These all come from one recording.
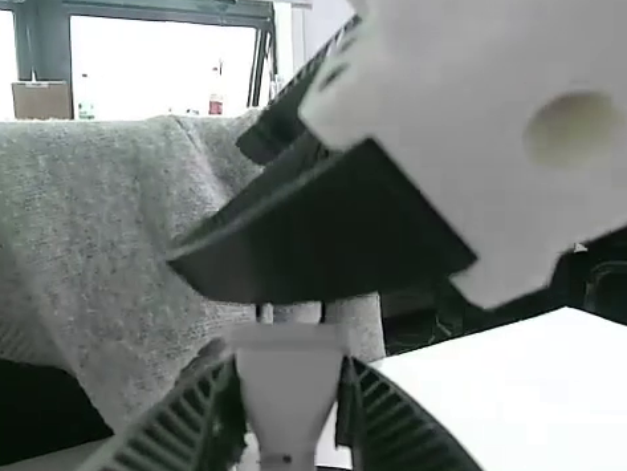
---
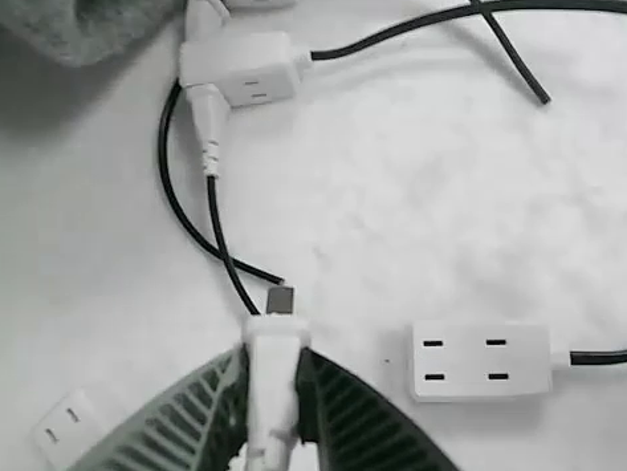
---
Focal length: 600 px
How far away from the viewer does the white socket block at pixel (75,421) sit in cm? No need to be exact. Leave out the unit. 24
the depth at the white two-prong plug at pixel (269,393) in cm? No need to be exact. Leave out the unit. 12
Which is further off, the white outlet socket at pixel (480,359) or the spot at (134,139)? spot at (134,139)
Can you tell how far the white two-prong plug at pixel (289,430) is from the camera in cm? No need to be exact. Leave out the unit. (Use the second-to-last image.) 12
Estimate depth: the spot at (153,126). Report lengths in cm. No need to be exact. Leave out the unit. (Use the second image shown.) 25
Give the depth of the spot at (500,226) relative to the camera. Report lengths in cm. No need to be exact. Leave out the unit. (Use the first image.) 9
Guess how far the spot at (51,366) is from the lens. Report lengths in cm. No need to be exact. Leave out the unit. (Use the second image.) 24
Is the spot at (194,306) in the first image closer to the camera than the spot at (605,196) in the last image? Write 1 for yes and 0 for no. 0
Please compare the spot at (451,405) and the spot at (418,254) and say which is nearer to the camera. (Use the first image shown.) spot at (418,254)
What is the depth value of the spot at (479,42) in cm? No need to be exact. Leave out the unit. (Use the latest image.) 23
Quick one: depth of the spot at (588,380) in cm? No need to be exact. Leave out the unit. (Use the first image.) 53
